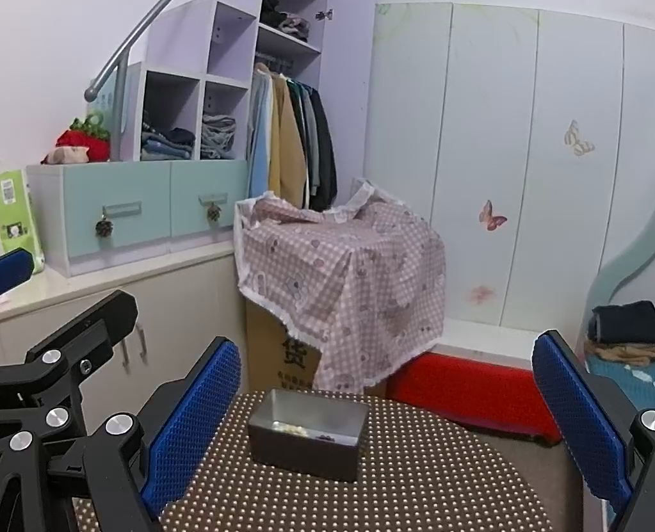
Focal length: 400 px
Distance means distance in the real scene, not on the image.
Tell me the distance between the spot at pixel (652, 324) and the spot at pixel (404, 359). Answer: 1.01 m.
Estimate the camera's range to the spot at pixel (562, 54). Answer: 1.29 m.
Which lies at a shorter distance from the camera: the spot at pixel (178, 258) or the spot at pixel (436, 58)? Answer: The spot at pixel (178, 258).
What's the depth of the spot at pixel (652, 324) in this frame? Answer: 1.13 m.
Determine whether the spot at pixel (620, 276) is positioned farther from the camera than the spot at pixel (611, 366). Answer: Yes.
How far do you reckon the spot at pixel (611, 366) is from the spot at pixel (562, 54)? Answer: 1.31 m.
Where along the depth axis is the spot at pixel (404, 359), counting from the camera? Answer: 1.47 m.
